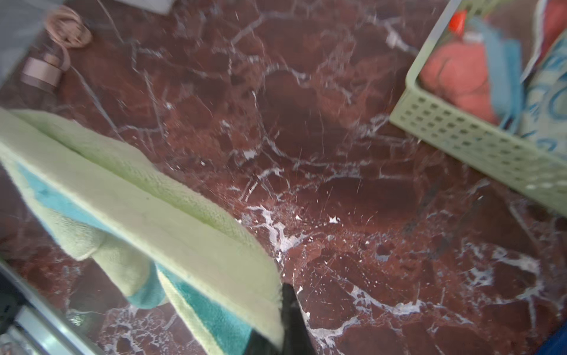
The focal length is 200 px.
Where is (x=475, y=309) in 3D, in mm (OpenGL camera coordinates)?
(245, -149, -245)

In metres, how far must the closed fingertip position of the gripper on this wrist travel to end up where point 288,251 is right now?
0.196

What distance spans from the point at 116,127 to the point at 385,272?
19.16 inches

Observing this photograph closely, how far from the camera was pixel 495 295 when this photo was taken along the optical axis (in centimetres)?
24.5

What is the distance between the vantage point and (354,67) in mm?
327

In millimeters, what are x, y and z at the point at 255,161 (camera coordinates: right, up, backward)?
(-32, 25, -316)

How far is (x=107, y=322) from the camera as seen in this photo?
295 millimetres

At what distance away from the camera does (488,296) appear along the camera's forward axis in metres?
0.246

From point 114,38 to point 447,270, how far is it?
2.229 feet

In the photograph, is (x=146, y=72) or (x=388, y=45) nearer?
(x=388, y=45)

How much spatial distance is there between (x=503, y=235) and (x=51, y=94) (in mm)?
780

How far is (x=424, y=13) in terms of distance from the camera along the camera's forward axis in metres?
0.331

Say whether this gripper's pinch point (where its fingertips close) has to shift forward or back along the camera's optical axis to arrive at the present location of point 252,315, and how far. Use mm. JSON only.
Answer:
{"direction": "back", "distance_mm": 28}

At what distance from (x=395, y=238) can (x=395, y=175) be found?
0.271 feet

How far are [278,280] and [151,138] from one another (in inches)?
13.94

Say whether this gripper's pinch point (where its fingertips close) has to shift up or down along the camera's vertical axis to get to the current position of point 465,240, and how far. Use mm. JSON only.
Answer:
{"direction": "down", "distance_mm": 25}

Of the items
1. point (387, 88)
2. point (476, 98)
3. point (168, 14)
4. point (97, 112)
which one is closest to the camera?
point (476, 98)

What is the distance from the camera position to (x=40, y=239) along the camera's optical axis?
33.5 cm

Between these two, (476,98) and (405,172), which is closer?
(476,98)

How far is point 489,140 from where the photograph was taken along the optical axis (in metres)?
0.222

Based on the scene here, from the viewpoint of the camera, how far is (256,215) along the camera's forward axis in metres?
0.299

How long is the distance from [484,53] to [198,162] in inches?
15.72

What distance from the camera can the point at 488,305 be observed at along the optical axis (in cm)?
24.4

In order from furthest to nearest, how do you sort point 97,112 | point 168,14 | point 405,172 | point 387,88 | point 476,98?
point 168,14 > point 97,112 > point 387,88 > point 405,172 > point 476,98

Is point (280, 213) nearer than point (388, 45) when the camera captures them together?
Yes

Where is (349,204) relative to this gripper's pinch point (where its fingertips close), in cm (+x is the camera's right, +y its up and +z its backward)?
(10.7, 1.6, -19.2)

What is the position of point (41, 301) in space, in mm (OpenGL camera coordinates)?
(-369, -180, -313)
